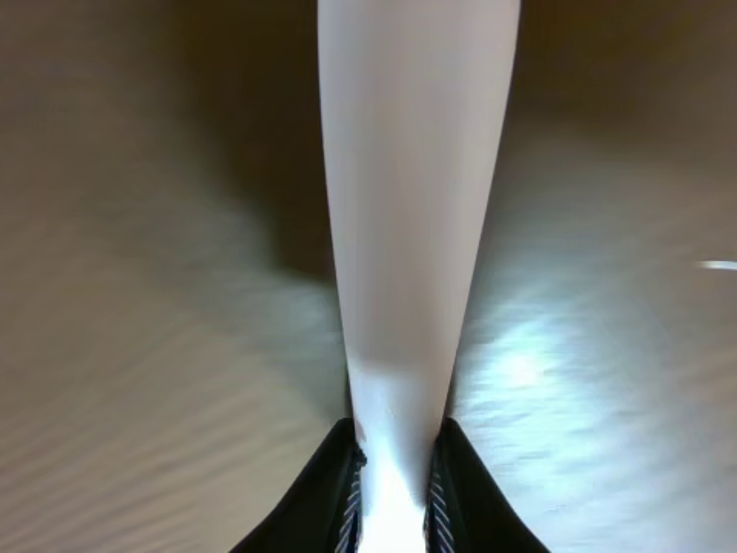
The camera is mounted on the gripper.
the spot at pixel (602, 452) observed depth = 10 centimetres
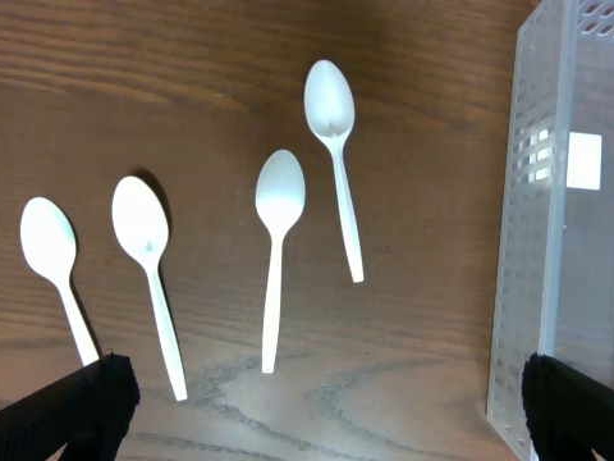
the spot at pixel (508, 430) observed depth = 29 centimetres
